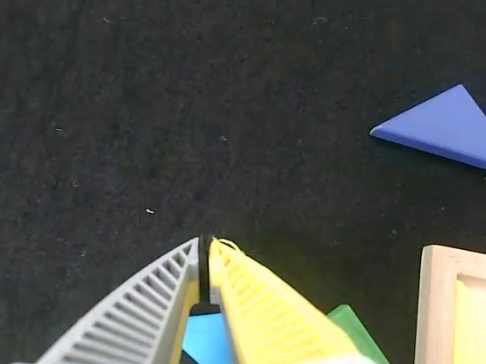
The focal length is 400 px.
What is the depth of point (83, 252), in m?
0.16
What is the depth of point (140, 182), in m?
0.17
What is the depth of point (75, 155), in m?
0.17
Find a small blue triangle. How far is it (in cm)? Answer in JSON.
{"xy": [448, 127], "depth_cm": 17.2}
